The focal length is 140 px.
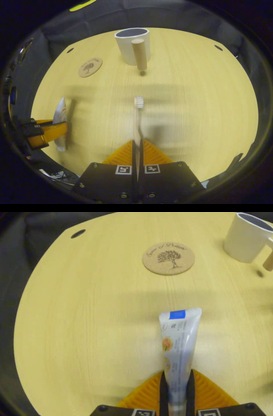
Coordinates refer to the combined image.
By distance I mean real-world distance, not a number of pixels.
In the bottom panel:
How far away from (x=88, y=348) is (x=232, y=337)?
21.6cm

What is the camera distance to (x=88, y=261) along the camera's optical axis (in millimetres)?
281

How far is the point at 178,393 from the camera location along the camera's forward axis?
0.328 feet

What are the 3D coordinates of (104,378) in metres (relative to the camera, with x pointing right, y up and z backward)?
(-0.053, -0.103, -0.174)

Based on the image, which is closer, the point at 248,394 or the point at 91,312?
the point at 248,394

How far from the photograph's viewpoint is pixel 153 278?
0.215 metres

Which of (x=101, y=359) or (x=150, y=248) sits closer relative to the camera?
(x=101, y=359)

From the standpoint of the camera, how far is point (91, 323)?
21.1 centimetres

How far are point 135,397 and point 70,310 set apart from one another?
205 mm

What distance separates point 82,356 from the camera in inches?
7.72

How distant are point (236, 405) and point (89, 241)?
1.546 feet

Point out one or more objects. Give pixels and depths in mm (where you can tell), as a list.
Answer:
- pale yellow wooden table (84, 323): 215 mm
- blue band (178, 314)
- cup (247, 237): 133 mm

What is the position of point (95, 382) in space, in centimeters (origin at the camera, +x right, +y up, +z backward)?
(-7.1, -11.4, -17.5)

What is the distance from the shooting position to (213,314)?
0.553 ft

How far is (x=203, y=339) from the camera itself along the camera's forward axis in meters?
0.160

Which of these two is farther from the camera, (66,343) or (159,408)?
(66,343)

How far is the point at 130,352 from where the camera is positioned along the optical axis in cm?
17.9

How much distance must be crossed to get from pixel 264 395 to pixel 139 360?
20.8cm
